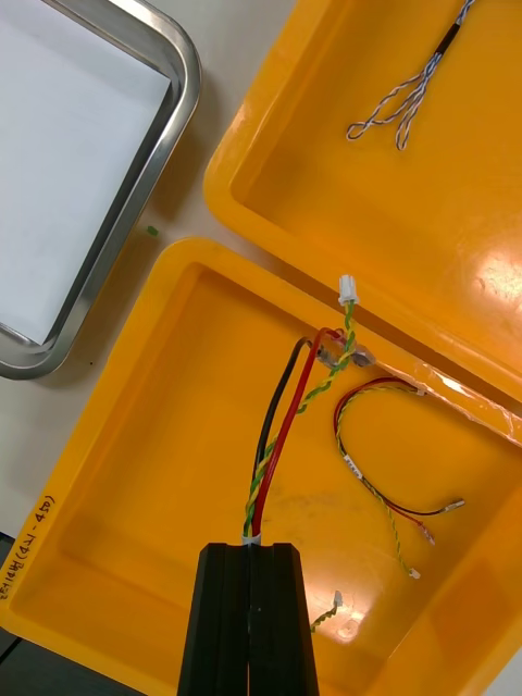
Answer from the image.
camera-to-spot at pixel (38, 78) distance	28.7 cm
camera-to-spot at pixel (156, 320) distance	25.4 cm
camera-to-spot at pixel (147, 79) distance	28.6 cm
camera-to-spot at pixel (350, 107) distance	28.6 cm
